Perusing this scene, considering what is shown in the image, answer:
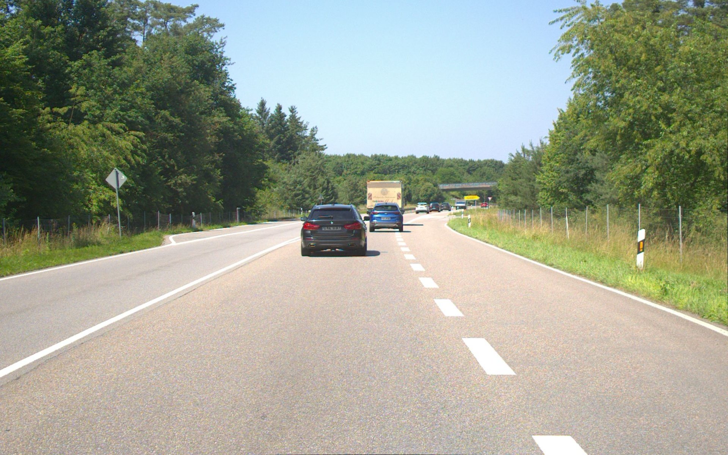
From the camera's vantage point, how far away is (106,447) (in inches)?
316

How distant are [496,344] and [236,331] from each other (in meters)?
3.13

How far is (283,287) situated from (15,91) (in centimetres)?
3352

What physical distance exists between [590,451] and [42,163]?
4640 centimetres

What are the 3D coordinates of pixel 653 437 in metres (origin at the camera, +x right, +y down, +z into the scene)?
(1.89, 1.38, 8.41)

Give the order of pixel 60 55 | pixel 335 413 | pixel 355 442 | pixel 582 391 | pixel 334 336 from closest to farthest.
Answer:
pixel 355 442 < pixel 335 413 < pixel 582 391 < pixel 334 336 < pixel 60 55

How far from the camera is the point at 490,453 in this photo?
7860mm

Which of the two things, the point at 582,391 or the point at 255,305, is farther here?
the point at 255,305

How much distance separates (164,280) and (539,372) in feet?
47.3

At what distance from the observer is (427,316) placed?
17.0m

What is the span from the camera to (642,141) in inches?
1629

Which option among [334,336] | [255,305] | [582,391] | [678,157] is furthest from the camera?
[678,157]

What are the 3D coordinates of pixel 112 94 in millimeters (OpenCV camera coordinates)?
(-13271, -6776, 69096)

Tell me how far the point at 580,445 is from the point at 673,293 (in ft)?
39.5

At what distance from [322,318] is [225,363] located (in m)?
4.70

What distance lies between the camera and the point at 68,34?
71034 millimetres

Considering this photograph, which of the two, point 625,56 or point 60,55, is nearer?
point 625,56

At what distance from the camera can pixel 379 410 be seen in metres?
9.34

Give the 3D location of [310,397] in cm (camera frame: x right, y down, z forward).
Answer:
(-39, 133, 997)

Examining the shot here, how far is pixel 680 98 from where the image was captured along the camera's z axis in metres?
39.6

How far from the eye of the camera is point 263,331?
14921mm

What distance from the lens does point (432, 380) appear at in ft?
35.7

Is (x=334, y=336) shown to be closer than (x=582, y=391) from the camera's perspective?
No
